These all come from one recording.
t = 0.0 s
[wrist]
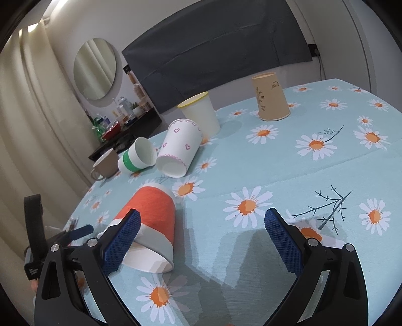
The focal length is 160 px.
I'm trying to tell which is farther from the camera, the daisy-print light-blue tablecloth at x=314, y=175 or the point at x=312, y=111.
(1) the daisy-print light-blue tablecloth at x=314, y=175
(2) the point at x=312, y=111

(2)

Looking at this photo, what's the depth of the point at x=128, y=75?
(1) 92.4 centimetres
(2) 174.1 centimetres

(1)

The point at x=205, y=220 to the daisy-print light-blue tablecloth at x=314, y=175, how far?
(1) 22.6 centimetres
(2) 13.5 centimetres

(2)

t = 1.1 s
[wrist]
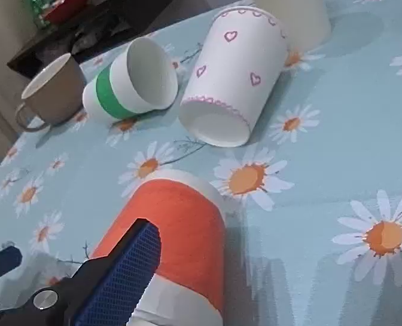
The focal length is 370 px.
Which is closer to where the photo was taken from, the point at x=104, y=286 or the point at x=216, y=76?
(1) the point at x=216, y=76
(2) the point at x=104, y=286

(2)

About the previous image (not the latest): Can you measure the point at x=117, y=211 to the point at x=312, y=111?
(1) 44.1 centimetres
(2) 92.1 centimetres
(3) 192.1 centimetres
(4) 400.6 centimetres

(1)

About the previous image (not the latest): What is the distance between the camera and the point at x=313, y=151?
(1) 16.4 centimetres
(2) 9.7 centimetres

(1)

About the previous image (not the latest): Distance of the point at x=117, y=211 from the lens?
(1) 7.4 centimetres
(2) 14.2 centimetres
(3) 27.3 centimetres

(3)

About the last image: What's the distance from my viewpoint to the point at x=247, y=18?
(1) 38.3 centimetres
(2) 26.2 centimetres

(2)

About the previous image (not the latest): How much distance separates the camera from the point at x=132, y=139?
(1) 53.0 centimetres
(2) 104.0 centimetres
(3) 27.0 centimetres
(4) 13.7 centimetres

(2)

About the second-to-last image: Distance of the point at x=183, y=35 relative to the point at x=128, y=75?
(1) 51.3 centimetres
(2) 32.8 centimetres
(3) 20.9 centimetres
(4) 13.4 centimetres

(1)

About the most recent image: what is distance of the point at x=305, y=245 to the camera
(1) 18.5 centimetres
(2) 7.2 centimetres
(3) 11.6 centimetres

(1)

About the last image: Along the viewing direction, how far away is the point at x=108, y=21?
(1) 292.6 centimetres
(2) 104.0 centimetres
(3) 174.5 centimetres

(2)

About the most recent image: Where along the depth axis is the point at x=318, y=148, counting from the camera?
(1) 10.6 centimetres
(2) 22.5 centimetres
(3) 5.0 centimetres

(2)

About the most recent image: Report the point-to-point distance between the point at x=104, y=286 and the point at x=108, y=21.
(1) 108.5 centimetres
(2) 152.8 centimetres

(1)

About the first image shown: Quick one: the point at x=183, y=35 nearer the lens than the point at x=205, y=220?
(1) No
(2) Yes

(1)

